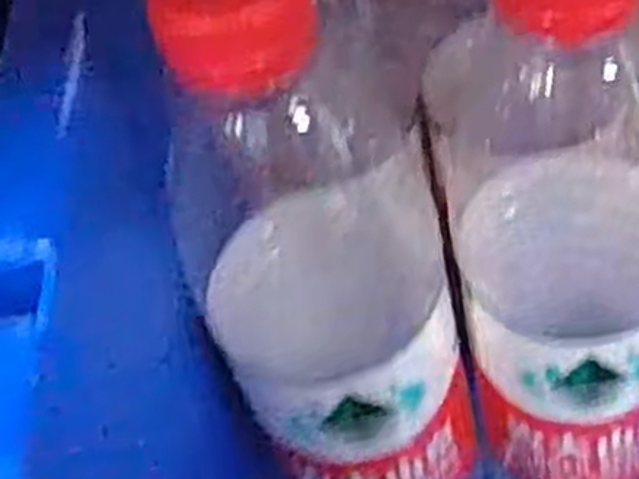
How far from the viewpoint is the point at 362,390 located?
0.904 feet

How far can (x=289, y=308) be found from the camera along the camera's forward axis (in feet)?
1.009

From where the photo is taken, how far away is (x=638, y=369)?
279mm

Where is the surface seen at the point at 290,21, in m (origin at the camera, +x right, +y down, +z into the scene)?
(-0.006, -0.044, 0.221)

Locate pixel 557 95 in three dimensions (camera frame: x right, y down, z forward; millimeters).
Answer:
(52, -31, 232)

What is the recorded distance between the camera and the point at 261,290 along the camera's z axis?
30.5 centimetres

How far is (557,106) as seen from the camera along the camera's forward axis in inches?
9.17

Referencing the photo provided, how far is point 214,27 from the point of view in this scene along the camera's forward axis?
8.55 inches

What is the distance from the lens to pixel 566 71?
0.749 ft

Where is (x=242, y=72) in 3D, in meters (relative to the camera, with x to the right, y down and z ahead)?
(-0.015, -0.034, 0.222)

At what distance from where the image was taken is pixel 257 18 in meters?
0.219

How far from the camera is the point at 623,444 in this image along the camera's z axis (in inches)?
12.10
